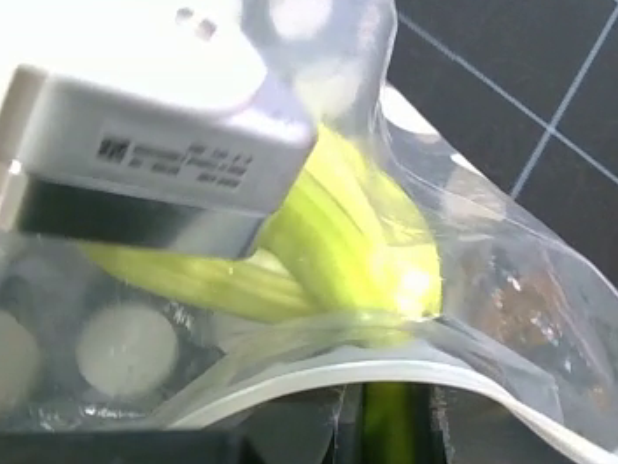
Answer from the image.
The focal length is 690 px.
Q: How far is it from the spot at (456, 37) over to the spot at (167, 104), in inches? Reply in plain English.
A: The estimated distance from the spot at (167, 104) to the spot at (456, 37) is 9.9 in.
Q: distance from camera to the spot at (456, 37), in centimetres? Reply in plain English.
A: The spot at (456, 37) sits 31.2 cm from the camera.
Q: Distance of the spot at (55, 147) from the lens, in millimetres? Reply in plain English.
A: From the lens, the spot at (55, 147) is about 85 mm away.
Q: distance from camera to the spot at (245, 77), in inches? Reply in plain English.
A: From the lens, the spot at (245, 77) is about 3.7 in away.
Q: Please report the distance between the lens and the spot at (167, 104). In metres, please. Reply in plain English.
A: From the lens, the spot at (167, 104) is about 0.087 m away.
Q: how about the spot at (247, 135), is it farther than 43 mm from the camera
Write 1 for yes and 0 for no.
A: 1
